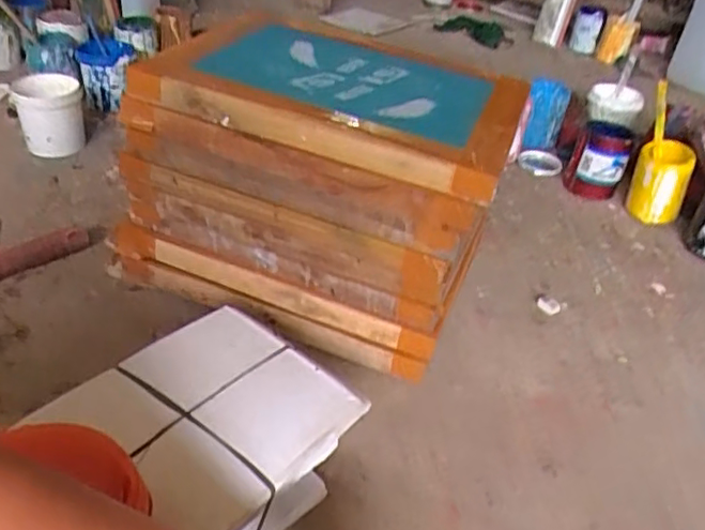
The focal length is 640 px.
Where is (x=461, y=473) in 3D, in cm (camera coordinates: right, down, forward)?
(12.8, 24.4, 74.7)

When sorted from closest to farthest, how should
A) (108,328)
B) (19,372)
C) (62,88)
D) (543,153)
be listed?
(19,372)
(108,328)
(62,88)
(543,153)

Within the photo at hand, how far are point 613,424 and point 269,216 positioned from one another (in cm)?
51.5

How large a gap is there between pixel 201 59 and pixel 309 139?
244 millimetres

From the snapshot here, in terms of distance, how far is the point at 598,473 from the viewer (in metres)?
0.76

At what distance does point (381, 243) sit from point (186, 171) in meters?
0.27

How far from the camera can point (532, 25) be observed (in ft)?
5.78

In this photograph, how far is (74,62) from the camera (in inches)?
51.09

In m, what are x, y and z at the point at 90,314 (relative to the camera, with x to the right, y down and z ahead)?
(-0.362, 0.068, 0.880)

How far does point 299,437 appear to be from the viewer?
24.02 inches

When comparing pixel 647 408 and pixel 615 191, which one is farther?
pixel 615 191

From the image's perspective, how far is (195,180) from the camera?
0.81 m

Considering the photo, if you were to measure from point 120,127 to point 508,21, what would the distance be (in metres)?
1.13

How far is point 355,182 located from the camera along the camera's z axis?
2.382 ft

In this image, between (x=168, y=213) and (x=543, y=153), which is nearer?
(x=168, y=213)

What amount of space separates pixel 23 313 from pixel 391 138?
1.843ft

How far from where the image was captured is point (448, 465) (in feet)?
2.47

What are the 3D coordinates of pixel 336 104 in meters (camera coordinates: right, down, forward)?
(-0.020, -0.198, 0.787)

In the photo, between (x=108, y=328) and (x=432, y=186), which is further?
(x=108, y=328)

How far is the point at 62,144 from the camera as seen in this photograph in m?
1.16

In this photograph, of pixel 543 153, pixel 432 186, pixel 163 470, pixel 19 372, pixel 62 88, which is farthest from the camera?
pixel 543 153

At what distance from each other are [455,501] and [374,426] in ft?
0.42

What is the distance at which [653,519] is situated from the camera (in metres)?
0.71
